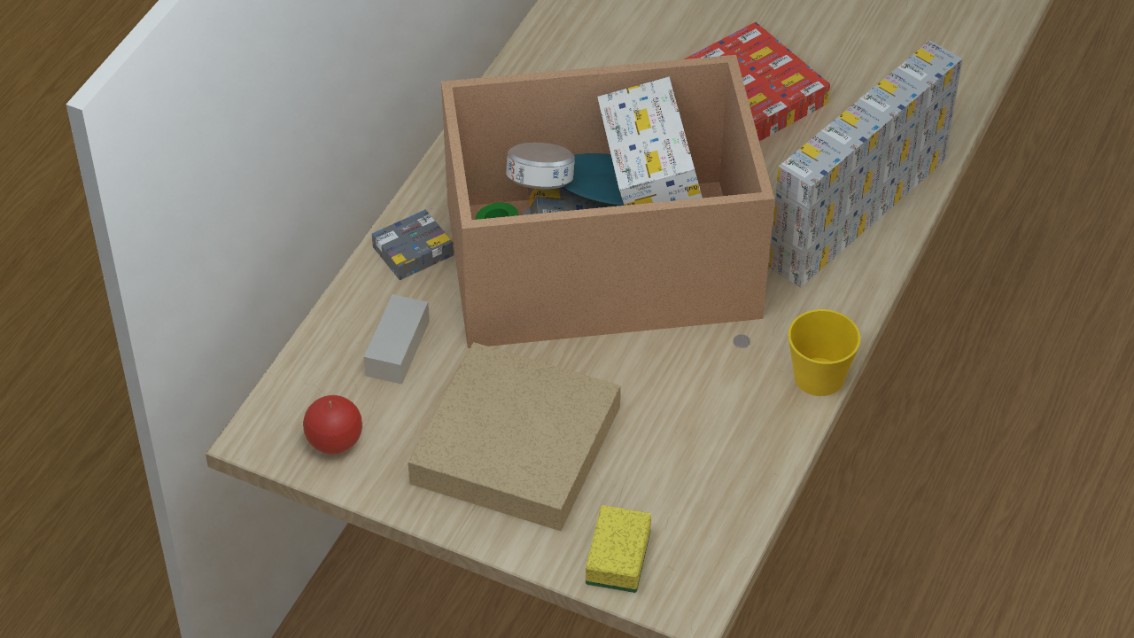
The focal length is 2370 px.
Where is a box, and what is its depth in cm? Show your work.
Position in the image: (412, 245)
Edge pixels: (382, 258), (442, 230)
Apparent span = sqrt((442 - 382)^2 + (258 - 230)^2) = 66 px
Actual span ≈ 8.8 cm
Depth = focal length * actual span / apparent span = 2370 * 8.8 / 66 = 316.0 cm
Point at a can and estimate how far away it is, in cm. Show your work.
Position in the image: (539, 165)
Edge pixels: (507, 165), (573, 165)
Apparent span = 573 - 507 = 66 px
Actual span ≈ 8.3 cm
Depth = focal length * actual span / apparent span = 2370 * 8.3 / 66 = 298.0 cm
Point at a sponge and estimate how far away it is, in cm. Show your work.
Position in the image: (618, 548)
Edge pixels: (609, 587), (627, 509)
Apparent span = sqrt((627 - 609)^2 + (587 - 509)^2) = 80 px
Actual span ≈ 9.8 cm
Depth = focal length * actual span / apparent span = 2370 * 9.8 / 80 = 290.3 cm
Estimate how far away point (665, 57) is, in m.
3.361
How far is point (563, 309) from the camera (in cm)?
297.0
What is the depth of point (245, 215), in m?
2.943
